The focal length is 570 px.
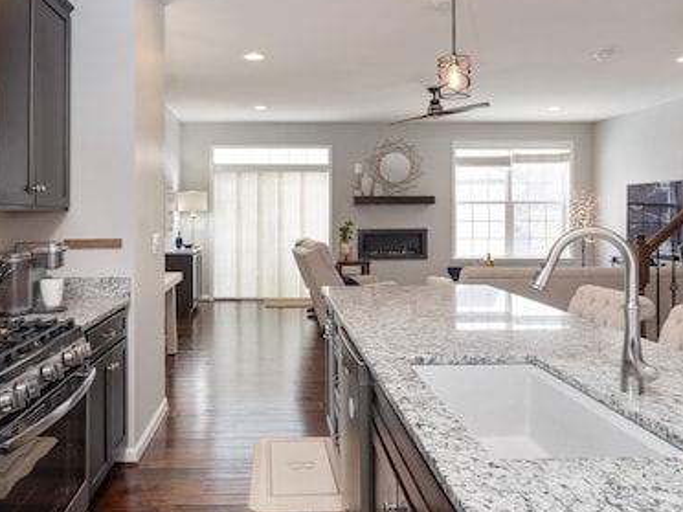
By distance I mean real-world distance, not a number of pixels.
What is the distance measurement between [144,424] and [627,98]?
659cm

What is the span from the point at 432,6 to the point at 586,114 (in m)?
5.24

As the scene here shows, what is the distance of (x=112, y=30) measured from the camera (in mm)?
2810

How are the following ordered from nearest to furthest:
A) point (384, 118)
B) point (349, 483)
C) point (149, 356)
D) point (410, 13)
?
point (349, 483)
point (149, 356)
point (410, 13)
point (384, 118)

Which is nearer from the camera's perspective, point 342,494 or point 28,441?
point 28,441

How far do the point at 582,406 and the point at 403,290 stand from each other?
1.72 metres

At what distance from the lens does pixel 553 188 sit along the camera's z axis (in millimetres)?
9008

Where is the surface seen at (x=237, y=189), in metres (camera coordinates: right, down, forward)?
(-1.56, -0.99, 8.36)

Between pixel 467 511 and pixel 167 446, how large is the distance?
2669mm

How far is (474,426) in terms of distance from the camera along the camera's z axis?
1677 mm

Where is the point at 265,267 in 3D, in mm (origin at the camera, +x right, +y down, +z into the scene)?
(-1157, 154, 8465)

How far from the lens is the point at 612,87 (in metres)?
6.42

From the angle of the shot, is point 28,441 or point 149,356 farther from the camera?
point 149,356

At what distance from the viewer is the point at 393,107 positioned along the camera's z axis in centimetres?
727

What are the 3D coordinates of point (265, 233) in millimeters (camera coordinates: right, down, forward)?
(-1157, -338, 8448)

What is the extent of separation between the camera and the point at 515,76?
581 cm

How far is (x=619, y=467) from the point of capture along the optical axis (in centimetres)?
96

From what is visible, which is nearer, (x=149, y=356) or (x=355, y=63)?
(x=149, y=356)

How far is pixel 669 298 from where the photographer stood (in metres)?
4.97

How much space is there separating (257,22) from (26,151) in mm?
2181

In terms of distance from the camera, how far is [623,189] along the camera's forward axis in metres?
8.12

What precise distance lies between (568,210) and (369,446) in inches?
319

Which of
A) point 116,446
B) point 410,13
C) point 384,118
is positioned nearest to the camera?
point 116,446
